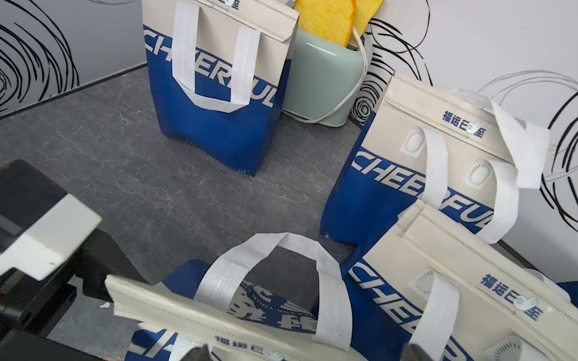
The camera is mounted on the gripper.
Is it the spot at pixel [25, 324] or the back bag at [391, 186] that's farther from the camera? Tell me briefly.
The back bag at [391, 186] sits farther back.
How far does the camera sit from the spot at pixel [394, 320]? (Unit: millimetres) Tell me briefly.
275 millimetres or so.
Estimate the distance between the camera and the spot at pixel [430, 332]. (Unit: millimetres) Tell me briefly.
Looks like 209 millimetres.
How far off is the spot at pixel [555, 19] from whoever took this picture? (Unit: millimetres) Tell me briefly.
Roughly 388 millimetres from the viewpoint.
Note to self: check how much farther the spot at pixel [439, 98] is from the camera than the spot at pixel [221, 334]. (Unit: millimetres) Tell me briefly.
145 millimetres farther.
Give me the range from the camera to the spot at pixel [459, 354]. (Unit: millimetres) Tell me briefly.
The camera is 241 millimetres from the spot at pixel [459, 354].
What is the true 3D distance from the spot at pixel [221, 334] to the back bag at [391, 186]? (Unit: millimetres) Tell me briefly.
Straight line: 277 millimetres.
